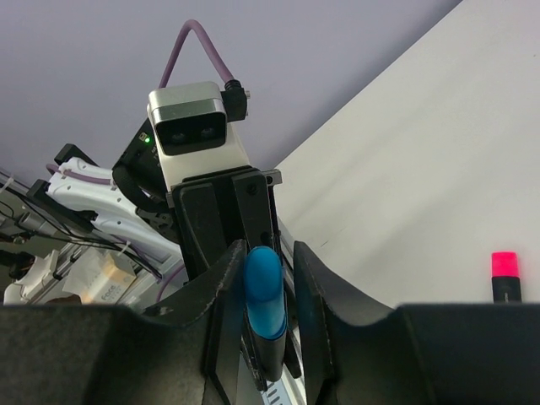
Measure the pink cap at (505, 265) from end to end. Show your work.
Physical span ≈ 3.0 cm
Edges: (505, 251), (505, 276)
Apparent span = 276 - 251 = 25 px
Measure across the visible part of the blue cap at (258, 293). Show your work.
Physical span ≈ 1.5 cm
Edges: (245, 294), (282, 292)
Apparent span = √((282 - 245)² + (294 - 292)²) = 37 px
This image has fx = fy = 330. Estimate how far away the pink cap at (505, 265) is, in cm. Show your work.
Distance from the camera = focal length × physical span / apparent span = 330 × 3.0 / 25 = 39.6 cm
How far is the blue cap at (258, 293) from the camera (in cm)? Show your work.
Distance from the camera = focal length × physical span / apparent span = 330 × 1.5 / 37 = 13.4 cm
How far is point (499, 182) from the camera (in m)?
0.465
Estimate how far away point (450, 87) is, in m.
0.619
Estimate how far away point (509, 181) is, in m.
0.457
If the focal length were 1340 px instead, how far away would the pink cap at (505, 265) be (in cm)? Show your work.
Distance from the camera = focal length × physical span / apparent span = 1340 × 3.0 / 25 = 160.8 cm
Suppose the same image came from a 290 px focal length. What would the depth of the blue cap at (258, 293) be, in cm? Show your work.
Distance from the camera = focal length × physical span / apparent span = 290 × 1.5 / 37 = 11.8 cm
